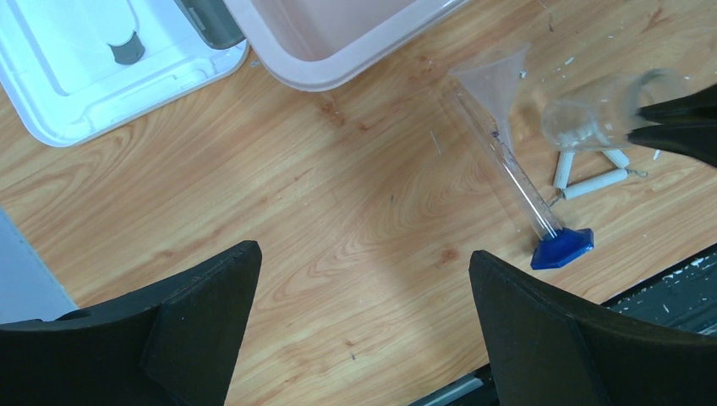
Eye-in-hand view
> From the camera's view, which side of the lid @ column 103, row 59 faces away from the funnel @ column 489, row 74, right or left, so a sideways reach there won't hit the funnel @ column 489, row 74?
Left.
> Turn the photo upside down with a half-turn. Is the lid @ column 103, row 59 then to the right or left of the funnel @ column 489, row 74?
Right.
